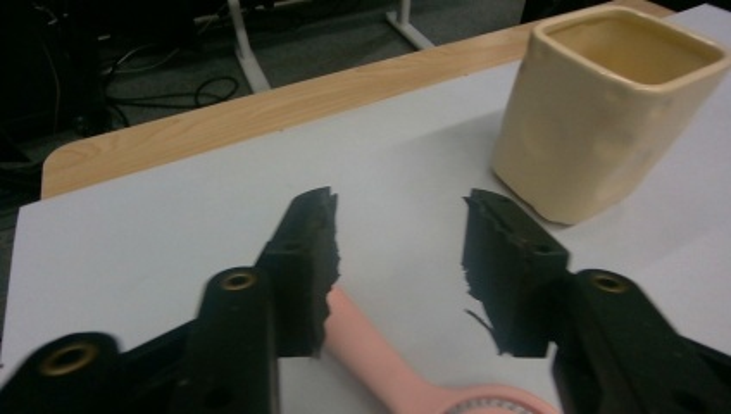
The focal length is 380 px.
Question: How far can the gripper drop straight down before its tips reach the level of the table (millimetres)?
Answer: About 117mm.

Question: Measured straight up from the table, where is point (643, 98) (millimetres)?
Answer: About 107mm.

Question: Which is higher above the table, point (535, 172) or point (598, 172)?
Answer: Point (598, 172).

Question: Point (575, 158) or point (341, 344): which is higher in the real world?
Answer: Point (575, 158).

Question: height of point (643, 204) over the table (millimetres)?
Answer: About 0mm.

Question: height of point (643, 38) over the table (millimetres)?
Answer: About 100mm.

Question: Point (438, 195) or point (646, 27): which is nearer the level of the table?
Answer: Point (438, 195).

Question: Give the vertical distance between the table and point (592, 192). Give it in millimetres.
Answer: About 42mm.

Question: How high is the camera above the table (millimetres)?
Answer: About 209mm.

